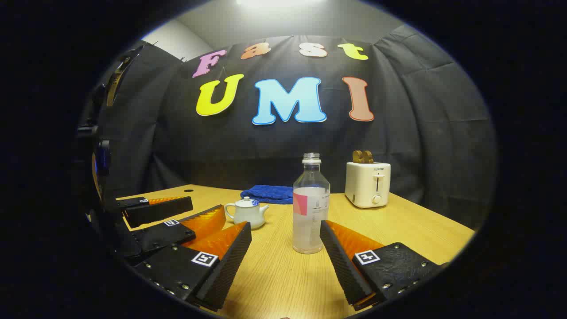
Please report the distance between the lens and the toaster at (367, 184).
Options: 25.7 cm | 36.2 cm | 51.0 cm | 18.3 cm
36.2 cm
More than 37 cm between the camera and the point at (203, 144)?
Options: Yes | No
Yes
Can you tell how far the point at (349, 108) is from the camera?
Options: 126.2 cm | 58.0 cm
58.0 cm
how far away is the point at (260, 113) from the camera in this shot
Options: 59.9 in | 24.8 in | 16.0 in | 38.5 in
24.8 in
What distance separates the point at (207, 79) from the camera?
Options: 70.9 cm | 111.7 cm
70.9 cm
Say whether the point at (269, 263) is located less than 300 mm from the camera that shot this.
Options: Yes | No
Yes
